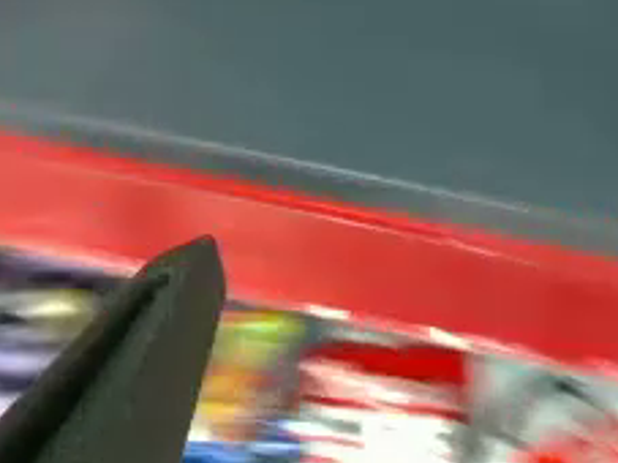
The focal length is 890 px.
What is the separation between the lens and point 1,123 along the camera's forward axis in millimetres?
304

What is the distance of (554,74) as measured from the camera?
0.295m

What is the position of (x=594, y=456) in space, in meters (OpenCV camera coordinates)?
(0.198, 0.157, 0.594)

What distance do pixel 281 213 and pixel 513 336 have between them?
0.079m

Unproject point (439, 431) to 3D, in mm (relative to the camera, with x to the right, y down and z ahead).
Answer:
(91, 140, 618)

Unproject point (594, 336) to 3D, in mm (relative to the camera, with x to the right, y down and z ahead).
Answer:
(86, 31, 260)

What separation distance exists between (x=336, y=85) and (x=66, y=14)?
0.099 metres

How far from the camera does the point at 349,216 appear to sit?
0.891ft

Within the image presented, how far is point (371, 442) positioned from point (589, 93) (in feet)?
1.290

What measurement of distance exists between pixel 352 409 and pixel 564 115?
1.297 ft

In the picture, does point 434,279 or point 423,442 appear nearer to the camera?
point 434,279

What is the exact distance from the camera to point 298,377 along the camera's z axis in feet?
2.186

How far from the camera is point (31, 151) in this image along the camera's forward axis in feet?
0.975

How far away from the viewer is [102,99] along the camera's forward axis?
304 mm

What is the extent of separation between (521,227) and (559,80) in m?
0.064

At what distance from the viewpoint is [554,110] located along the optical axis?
0.932ft

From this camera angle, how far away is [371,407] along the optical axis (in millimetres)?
634

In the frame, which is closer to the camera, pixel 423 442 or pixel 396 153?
pixel 396 153

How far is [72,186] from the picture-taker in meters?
0.296

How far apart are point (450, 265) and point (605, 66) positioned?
0.093 meters
